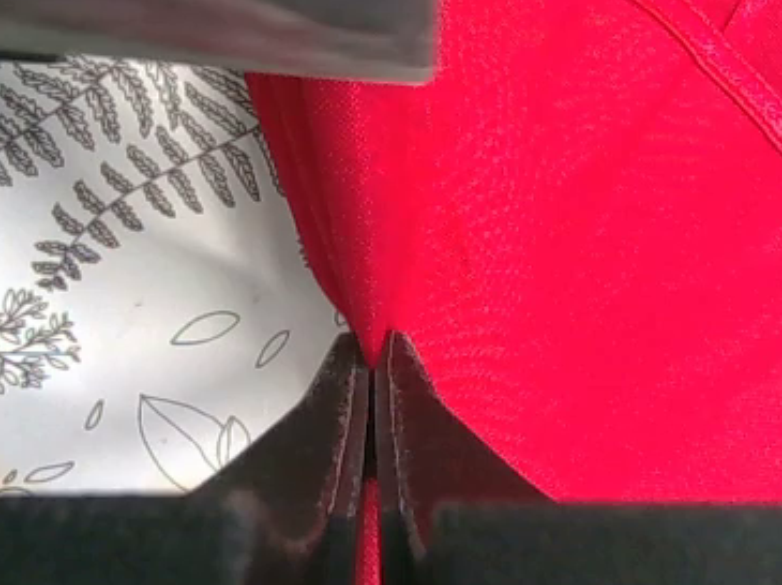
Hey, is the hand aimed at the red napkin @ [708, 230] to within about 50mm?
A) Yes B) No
B)
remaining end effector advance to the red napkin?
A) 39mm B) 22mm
A)
